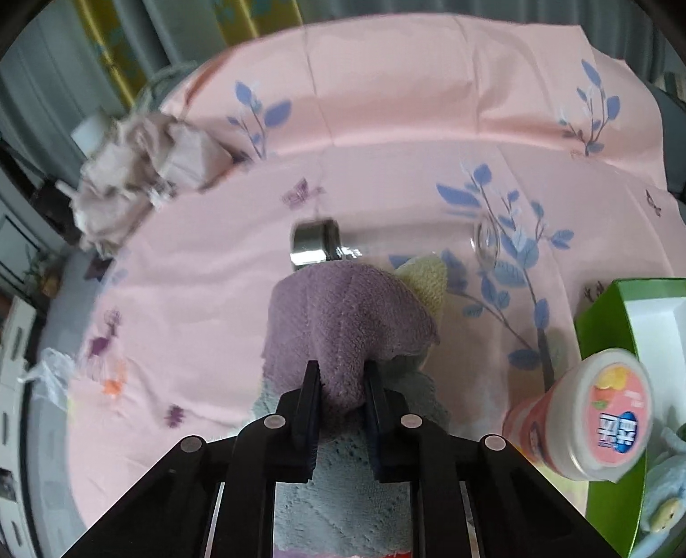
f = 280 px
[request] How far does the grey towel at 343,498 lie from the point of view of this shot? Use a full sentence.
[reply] The grey towel at 343,498 has a depth from the camera of 0.086m.
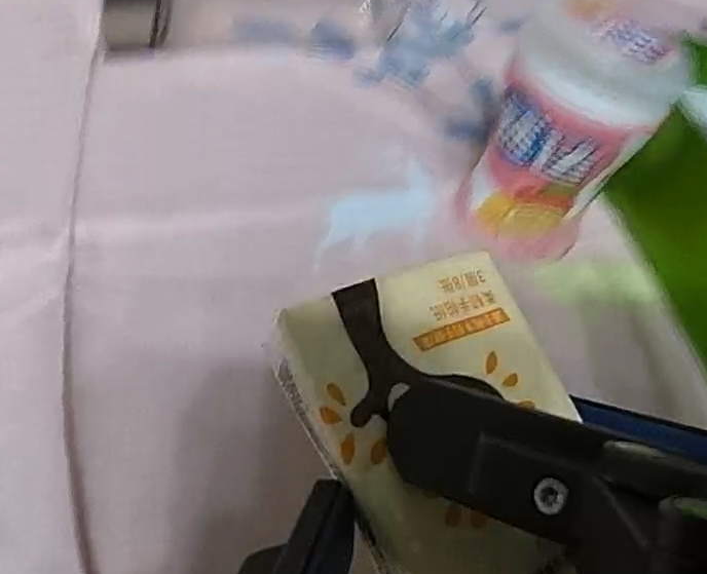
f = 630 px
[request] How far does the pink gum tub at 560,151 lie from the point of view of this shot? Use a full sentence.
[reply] The pink gum tub at 560,151 has a depth from the camera of 0.214m.
